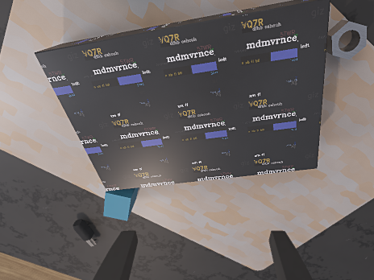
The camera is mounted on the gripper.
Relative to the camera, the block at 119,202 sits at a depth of 27.0 centimetres.
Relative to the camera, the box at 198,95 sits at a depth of 19.0 centimetres.
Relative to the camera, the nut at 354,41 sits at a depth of 18.3 centimetres.
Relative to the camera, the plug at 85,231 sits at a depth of 34.3 centimetres.
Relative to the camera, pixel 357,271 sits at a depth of 35.1 centimetres.
